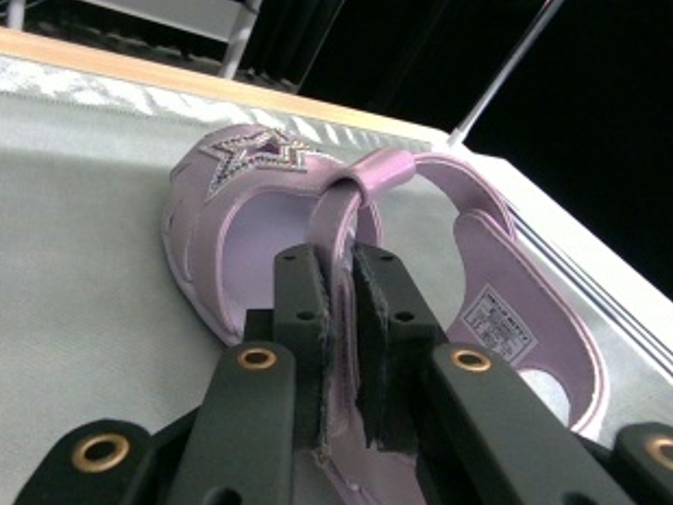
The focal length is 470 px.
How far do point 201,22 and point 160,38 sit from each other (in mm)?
245

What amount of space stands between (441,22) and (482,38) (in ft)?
0.464

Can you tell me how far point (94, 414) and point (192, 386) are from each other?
2.9 cm

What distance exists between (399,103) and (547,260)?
50.86 inches

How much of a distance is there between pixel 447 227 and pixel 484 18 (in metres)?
1.239

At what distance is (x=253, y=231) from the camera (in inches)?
6.65

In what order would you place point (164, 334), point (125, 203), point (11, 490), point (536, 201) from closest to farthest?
point (11, 490) < point (164, 334) < point (125, 203) < point (536, 201)

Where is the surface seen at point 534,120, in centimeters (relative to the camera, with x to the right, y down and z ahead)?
(49.6, -33.3, 124.3)

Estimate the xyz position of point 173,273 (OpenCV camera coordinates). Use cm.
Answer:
(-5.7, 0.7, 16.0)

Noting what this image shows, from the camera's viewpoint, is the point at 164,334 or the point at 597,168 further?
the point at 597,168

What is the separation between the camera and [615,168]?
112.7cm

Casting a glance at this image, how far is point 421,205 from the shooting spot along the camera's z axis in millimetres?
319

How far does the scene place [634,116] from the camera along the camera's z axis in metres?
1.097

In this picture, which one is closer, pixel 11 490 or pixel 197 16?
pixel 11 490

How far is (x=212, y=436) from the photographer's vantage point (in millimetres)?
55

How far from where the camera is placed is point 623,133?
3.644 ft

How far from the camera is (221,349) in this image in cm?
15.0

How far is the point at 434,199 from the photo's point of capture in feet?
1.107

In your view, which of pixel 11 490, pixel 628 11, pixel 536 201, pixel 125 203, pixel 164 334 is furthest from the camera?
pixel 628 11

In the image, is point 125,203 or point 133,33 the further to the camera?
point 133,33

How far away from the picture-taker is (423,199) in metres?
0.329

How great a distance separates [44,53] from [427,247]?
0.753 feet

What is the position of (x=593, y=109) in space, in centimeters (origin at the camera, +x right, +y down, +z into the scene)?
(59.1, -33.1, 115.0)
